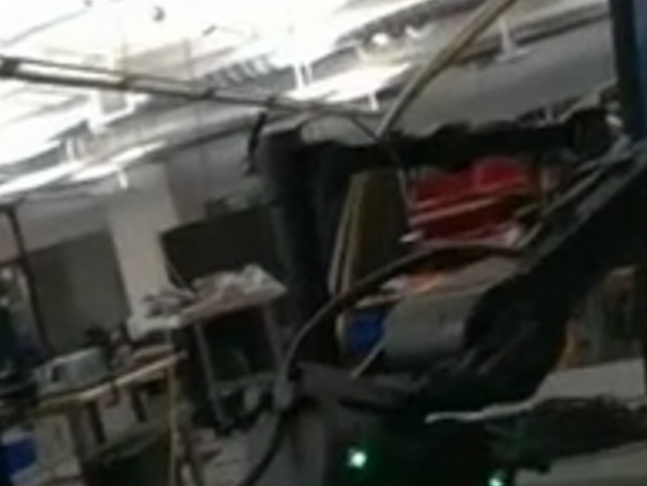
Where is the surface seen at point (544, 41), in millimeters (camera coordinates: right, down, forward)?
(945, -871, 5196)

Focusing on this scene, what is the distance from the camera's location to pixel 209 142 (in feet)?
18.720

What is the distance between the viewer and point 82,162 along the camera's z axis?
555.6 centimetres

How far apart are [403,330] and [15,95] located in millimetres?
5251

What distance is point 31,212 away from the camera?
5465 mm

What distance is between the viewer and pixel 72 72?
17.704 ft

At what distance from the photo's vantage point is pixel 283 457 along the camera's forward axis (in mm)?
485

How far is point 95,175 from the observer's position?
18.249ft

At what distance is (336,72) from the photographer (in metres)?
5.644

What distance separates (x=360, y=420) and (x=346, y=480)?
0.028 meters

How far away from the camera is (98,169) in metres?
5.573

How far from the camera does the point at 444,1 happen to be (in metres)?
5.515

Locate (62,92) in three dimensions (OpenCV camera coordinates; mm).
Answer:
(-1345, -771, 5556)

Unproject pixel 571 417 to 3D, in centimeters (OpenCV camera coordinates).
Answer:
(25.2, 18.3, 116.9)
